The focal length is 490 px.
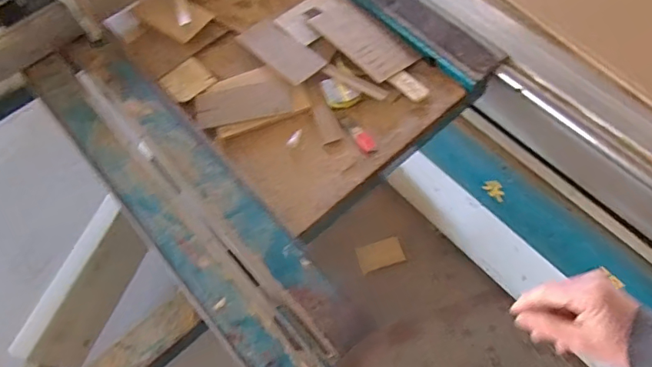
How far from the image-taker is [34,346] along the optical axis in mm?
1151

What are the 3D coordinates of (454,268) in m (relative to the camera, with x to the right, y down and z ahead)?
(0.378, 0.249, 1.434)

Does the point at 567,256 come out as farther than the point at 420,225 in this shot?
No

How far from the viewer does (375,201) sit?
1.47 metres

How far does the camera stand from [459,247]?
1420 millimetres

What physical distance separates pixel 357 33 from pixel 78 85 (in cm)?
45.5

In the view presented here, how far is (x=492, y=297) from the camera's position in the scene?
1.39 metres

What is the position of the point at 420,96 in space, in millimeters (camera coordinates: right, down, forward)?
(146, -135, 749)

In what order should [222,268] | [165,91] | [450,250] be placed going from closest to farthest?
[222,268] < [165,91] < [450,250]

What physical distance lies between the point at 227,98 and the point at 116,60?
0.651ft

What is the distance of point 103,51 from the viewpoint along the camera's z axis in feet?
2.61

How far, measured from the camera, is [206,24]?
820 mm

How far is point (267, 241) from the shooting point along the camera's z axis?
0.64 metres

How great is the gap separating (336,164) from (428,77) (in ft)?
0.69

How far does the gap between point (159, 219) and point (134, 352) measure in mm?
172

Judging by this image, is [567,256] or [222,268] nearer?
[222,268]

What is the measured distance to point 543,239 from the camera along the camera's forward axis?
993mm

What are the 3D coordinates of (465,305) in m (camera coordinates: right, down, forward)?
(0.392, 0.341, 1.366)

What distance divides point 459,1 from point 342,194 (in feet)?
1.24

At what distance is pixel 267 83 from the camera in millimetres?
766

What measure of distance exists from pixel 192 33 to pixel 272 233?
0.39 m

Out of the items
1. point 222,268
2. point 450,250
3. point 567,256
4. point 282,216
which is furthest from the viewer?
point 450,250

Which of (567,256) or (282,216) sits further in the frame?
(567,256)
